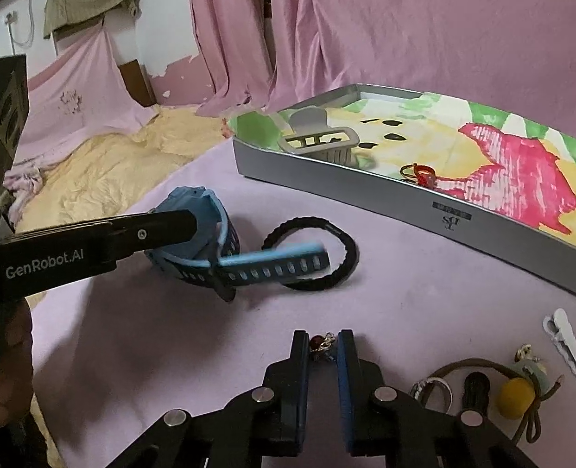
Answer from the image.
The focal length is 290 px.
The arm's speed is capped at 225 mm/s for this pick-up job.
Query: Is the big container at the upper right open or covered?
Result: It is open at the top, with its colourful inside showing.
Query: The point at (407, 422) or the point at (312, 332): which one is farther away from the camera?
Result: The point at (312, 332) sits farther back.
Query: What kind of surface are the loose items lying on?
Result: They are lying on a flat, smooth, pale purple-grey tabletop.
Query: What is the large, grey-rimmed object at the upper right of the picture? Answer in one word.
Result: Tray
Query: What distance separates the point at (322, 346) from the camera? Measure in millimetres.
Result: It's about 114 mm away.
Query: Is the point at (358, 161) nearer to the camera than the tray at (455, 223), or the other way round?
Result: The tray at (455, 223) is closer.
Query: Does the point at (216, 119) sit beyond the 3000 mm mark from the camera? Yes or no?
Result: No.
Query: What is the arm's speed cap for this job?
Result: The arm's speed is capped at 225 mm/s.
